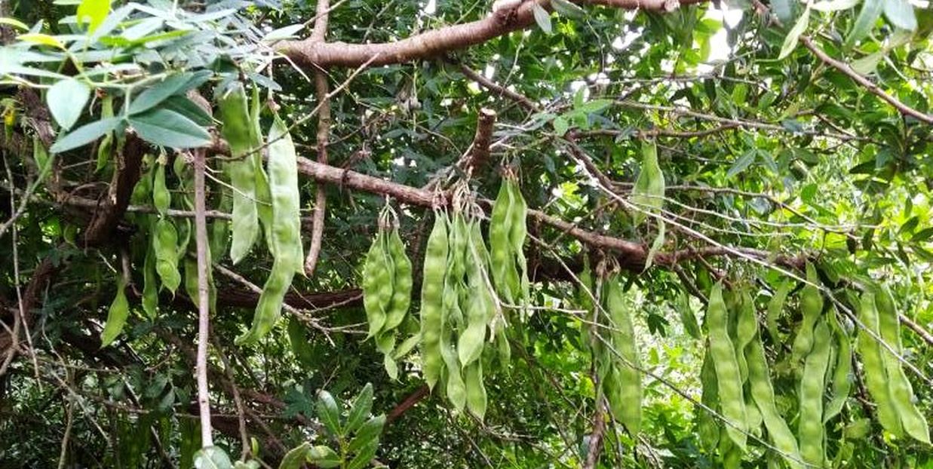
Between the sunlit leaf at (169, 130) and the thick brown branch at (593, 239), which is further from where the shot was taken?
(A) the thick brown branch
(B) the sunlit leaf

A

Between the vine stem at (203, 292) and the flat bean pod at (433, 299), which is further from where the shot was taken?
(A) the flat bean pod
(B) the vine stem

A

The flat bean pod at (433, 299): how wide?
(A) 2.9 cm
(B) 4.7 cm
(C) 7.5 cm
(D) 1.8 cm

D

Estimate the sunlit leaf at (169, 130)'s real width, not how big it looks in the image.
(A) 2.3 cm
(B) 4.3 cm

A

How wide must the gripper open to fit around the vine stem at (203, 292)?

0.6 cm

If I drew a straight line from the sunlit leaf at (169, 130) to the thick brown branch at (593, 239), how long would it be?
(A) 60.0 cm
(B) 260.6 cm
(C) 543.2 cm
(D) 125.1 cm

A

